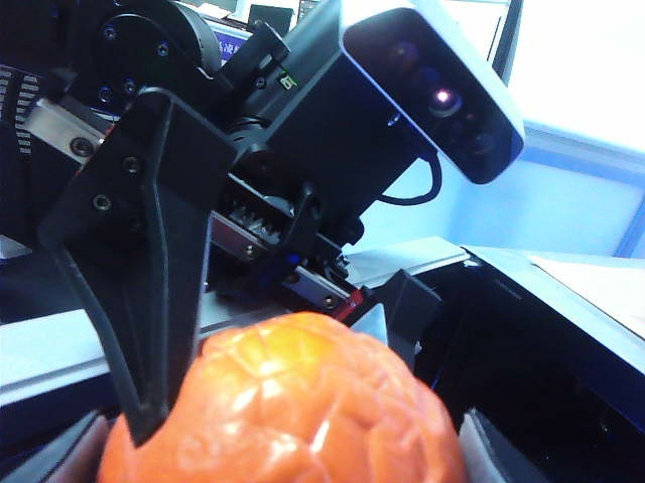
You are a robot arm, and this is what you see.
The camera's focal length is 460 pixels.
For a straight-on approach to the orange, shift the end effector 0.3 centimetres right and 1.6 centimetres up.
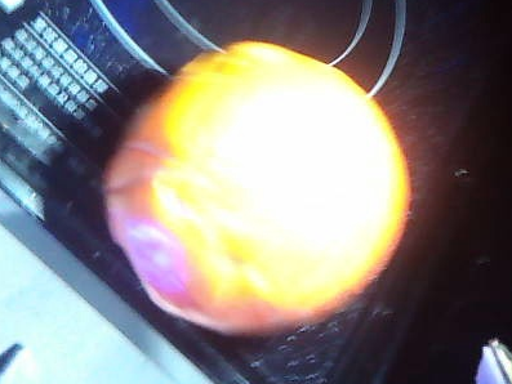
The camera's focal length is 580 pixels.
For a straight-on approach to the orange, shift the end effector 1.6 centimetres left and 0.2 centimetres up.
